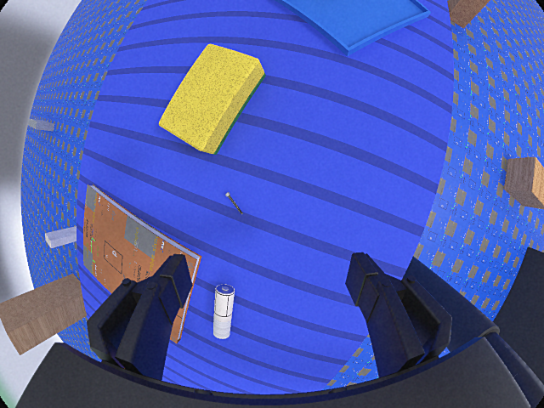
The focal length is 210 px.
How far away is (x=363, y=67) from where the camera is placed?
169mm

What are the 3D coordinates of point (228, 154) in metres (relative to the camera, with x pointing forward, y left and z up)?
(0.203, 0.044, 0.051)

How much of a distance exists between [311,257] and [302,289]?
3.8cm

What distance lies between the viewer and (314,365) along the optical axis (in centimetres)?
21.3

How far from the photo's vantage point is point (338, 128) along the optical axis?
0.597ft

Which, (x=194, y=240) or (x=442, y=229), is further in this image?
(x=442, y=229)

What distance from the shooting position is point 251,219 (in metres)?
0.206

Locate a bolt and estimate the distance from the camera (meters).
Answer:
(233, 201), 0.204 meters

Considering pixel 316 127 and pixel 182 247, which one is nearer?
pixel 316 127

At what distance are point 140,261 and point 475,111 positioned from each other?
149.7 centimetres

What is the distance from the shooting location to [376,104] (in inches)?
6.77

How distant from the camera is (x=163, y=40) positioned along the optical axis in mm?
204

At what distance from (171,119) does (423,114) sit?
259 mm

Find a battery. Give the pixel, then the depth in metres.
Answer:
(223, 310), 0.201 metres

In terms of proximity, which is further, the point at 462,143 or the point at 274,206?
the point at 462,143

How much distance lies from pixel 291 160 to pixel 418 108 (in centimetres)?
15.0

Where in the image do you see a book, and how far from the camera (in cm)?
[128, 248], 22.9 cm

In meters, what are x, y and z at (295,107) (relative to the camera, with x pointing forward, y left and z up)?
(0.187, -0.023, 0.094)

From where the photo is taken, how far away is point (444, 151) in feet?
0.532

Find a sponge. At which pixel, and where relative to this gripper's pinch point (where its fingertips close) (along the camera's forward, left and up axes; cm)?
[212, 97], offset (5.6, 5.2, 13.5)

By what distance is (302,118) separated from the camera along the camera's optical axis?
0.613ft
